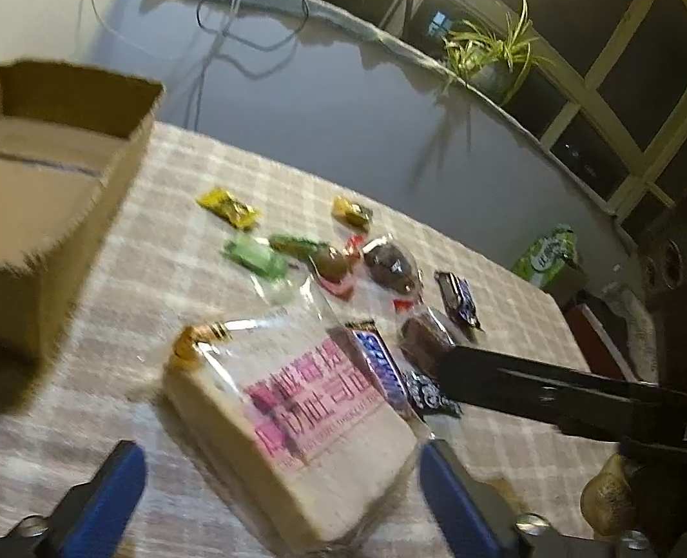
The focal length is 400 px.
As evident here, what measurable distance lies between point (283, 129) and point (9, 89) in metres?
0.58

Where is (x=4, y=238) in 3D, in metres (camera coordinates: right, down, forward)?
(-0.193, -0.033, 0.167)

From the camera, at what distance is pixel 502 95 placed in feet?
2.52

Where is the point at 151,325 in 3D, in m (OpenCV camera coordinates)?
(-0.097, 0.022, 0.184)

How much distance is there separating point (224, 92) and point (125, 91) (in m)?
0.47

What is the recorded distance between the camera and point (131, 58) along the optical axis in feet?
1.99

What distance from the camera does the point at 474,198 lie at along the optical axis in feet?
3.06

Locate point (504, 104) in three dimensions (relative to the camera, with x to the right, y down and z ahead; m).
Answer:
(0.371, -0.400, 0.784)

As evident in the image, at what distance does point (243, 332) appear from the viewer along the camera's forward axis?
0.16 m

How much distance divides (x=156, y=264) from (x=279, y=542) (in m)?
0.17

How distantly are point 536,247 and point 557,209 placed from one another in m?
0.13

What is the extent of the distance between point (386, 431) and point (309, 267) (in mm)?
155

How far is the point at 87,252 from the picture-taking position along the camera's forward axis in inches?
6.59

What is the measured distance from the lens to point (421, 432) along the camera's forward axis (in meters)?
0.23

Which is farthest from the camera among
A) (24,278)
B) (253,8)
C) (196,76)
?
(196,76)

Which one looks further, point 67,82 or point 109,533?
point 67,82

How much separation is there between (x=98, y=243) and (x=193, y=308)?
70mm

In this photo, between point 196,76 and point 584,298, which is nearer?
point 196,76

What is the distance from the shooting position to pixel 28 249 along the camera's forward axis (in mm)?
172

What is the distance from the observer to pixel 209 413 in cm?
14.1

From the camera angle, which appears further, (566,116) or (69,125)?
(566,116)

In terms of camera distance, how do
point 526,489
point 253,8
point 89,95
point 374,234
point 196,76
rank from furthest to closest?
1. point 196,76
2. point 253,8
3. point 374,234
4. point 89,95
5. point 526,489

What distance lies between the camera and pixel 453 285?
0.38m
